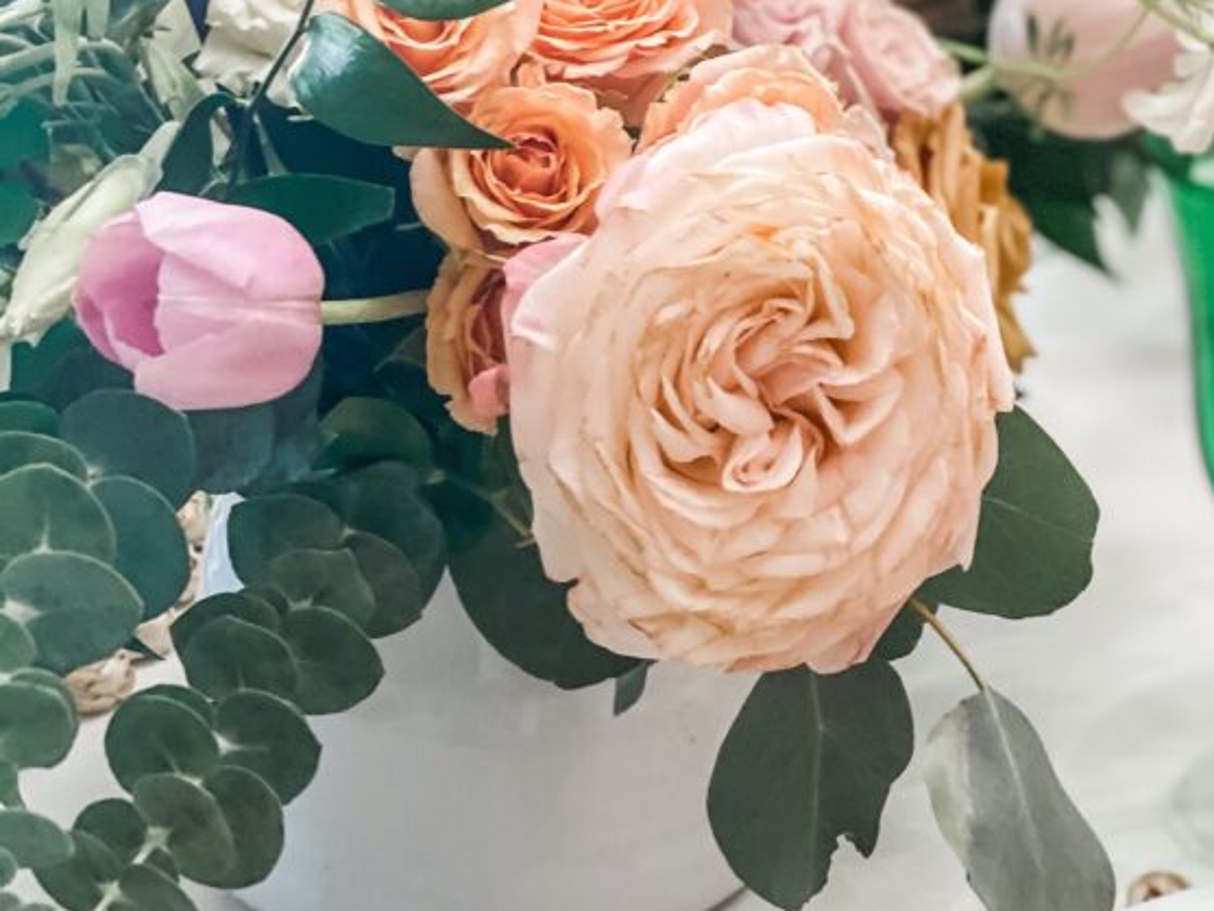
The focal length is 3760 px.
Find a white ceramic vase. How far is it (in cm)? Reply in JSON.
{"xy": [500, 809], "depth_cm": 78.1}
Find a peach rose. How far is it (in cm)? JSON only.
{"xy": [757, 399], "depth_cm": 64.4}
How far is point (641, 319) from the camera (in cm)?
63.9
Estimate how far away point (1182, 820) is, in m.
0.877
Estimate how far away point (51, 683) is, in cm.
66.2
